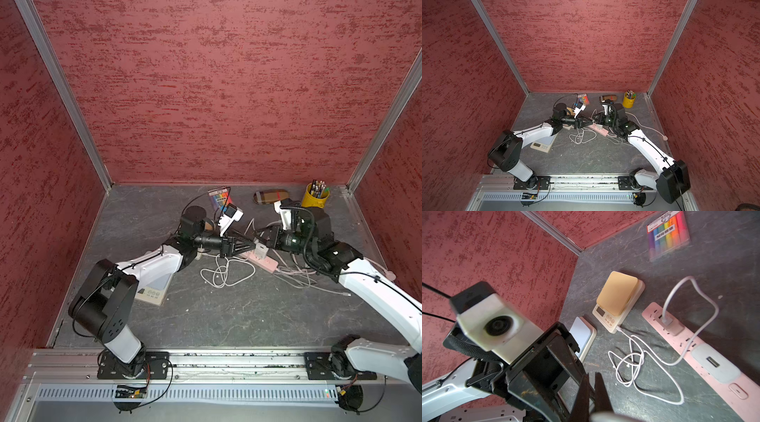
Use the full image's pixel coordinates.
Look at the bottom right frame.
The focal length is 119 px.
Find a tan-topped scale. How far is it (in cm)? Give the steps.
Pixel: (617, 297)
Opposite edges: (600, 322), (630, 276)
Span in pixels = sqrt((630 - 600)^2 + (322 - 276)^2) = 55 px
True span: about 17.5 cm
Distance = focal length * true span / span in pixels = 119 * 17.5 / 55 = 37.9 cm
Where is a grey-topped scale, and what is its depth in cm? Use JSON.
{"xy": [582, 333], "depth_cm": 46.8}
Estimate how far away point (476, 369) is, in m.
0.21
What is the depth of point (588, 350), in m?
0.46
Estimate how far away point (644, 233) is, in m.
0.41
